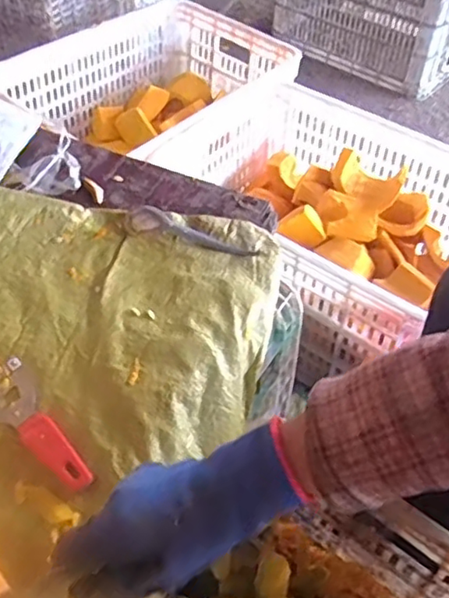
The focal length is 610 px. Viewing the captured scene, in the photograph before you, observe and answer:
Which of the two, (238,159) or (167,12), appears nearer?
(238,159)

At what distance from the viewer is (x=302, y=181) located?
3.588 feet

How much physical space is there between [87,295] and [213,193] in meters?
0.217

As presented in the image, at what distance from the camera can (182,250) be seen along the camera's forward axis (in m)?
0.704

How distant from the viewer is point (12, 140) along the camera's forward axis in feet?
2.631

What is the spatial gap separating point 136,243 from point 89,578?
0.386 meters

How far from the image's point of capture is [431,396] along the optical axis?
0.379m

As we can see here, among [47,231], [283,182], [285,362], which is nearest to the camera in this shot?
[47,231]

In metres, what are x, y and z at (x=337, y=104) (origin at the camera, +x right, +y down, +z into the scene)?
(0.206, -0.354, 1.075)

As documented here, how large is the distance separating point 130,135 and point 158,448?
0.915 metres

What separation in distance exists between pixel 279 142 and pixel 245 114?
0.311 ft

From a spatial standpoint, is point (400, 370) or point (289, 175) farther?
point (289, 175)

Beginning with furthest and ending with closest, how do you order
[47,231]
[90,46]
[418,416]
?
[90,46] > [47,231] > [418,416]

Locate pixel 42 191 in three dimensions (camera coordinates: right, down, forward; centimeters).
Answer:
(-22.7, -13.6, 75.9)

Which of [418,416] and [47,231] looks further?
[47,231]

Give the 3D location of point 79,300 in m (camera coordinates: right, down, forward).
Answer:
(-0.155, 0.000, 0.658)

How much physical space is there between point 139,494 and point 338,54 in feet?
5.340

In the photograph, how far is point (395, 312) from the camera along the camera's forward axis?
777 mm

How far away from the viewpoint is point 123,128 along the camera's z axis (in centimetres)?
130.8

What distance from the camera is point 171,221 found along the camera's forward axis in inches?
28.25

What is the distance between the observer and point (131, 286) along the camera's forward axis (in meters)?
0.670

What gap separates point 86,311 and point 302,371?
0.475 meters

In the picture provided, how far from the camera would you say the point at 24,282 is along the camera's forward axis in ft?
2.207
